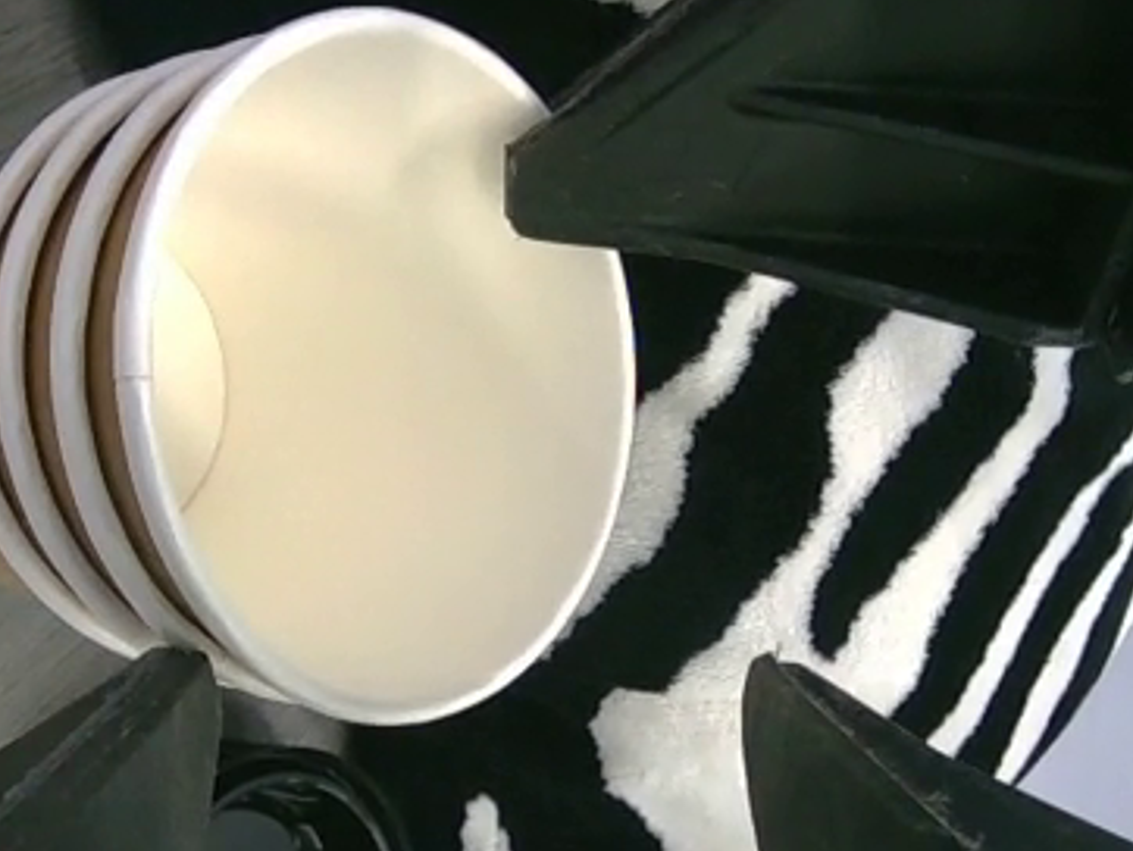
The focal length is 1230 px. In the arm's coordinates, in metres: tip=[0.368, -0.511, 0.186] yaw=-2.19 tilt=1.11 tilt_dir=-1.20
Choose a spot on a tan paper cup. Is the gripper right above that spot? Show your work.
Tan paper cup: pixel (392, 527)
Where the gripper would land: (373, 668)
Error right in the image ≈ 0.022 m
Error up in the image ≈ 0.018 m
Image right, in the arm's axes = (cos(yaw), sin(yaw)) = (cos(-2.19), sin(-2.19)) = (-0.580, -0.814)
Image up, in the arm's axes = (-sin(yaw), cos(yaw)) = (0.814, -0.580)
Move = error right · image right + error up · image up = 0.022 · (-0.580, -0.814) + 0.018 · (0.814, -0.580) = (0.002, -0.028) m
Target = tip + move = (0.368, -0.511) + (0.002, -0.028) = (0.370, -0.539) m
Distance to move = √(0.002² + (-0.028)²) = 0.028 m
Lined up (within 0.02 m)? 0.028 ≥ 0.02, so no
